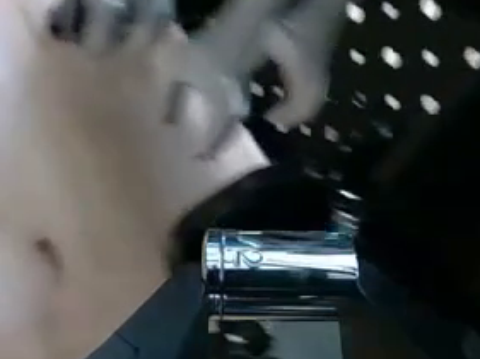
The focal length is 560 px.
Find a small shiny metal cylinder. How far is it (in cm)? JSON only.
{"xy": [280, 276], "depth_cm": 9.7}
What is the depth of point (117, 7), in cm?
14.2
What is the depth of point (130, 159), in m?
0.28
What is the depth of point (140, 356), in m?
0.07
